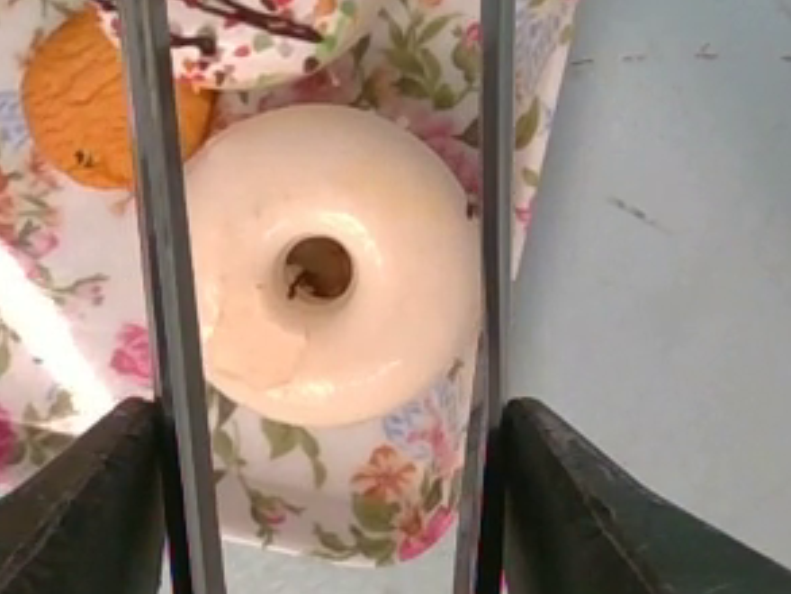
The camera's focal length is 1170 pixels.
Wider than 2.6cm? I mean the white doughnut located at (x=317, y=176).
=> yes
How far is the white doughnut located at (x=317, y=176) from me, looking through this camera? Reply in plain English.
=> Roughly 23.9cm from the viewpoint.
